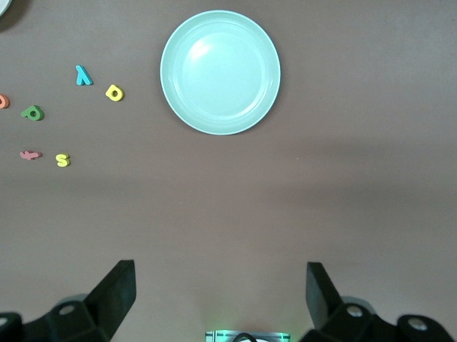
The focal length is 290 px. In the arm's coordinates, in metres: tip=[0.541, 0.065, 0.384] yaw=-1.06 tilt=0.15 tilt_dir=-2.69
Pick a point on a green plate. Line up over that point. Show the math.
Green plate: pixel (220, 72)
Spot straight below the gripper: (236, 140)
Offset right in the image ≈ -0.026 m
Offset up in the image ≈ 0.120 m
Image right, in the arm's axes = (cos(yaw), sin(yaw)) = (cos(-1.06), sin(-1.06)) = (0.489, -0.872)
Image up, in the arm's axes = (-sin(yaw), cos(yaw)) = (0.872, 0.489)
Move = offset right × image right + offset up × image up = -0.026 × (0.489, -0.872) + 0.120 × (0.872, 0.489) = (0.092, 0.081) m
New position = tip + move = (0.541, 0.065) + (0.092, 0.081) = (0.633, 0.146) m
Length of the move = √(0.092² + 0.081²) = 0.123 m
Lined up already (within 0.02 m)? 0.123 ≥ 0.02, so no
